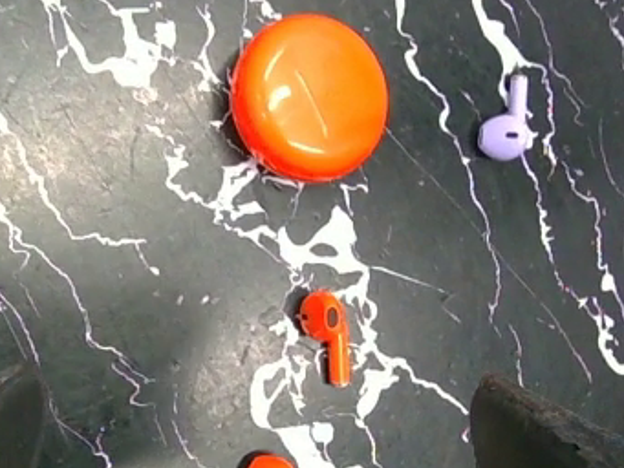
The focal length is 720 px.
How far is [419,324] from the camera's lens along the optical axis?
250 millimetres

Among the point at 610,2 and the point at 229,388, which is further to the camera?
the point at 610,2

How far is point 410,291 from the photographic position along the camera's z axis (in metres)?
0.249

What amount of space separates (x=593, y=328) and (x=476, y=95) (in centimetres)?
10.3

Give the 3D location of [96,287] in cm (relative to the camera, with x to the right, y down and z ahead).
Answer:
(-6.2, 1.5, 20.1)

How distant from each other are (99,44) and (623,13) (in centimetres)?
20.7

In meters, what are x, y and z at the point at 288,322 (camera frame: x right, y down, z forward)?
(-0.008, 0.028, 0.228)

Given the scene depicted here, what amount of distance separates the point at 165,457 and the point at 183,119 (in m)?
0.101

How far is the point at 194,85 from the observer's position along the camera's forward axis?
217 mm

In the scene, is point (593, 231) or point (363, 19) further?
point (593, 231)

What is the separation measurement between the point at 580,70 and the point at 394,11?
0.085m

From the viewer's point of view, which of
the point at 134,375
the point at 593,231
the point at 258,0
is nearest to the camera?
the point at 134,375

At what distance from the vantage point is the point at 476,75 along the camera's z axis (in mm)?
264

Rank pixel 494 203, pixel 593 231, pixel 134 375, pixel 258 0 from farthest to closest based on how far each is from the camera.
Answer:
pixel 593 231 > pixel 494 203 > pixel 258 0 > pixel 134 375

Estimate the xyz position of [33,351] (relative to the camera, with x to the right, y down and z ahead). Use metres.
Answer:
(-0.077, 0.033, 0.193)

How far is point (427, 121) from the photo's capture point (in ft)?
0.834

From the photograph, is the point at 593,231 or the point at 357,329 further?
the point at 593,231

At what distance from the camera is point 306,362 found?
23.0 cm

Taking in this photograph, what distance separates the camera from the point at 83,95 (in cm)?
20.2

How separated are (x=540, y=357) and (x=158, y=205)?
15.6cm

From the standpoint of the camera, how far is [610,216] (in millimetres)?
292

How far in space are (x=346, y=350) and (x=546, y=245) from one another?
0.095m

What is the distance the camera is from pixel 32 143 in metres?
0.195
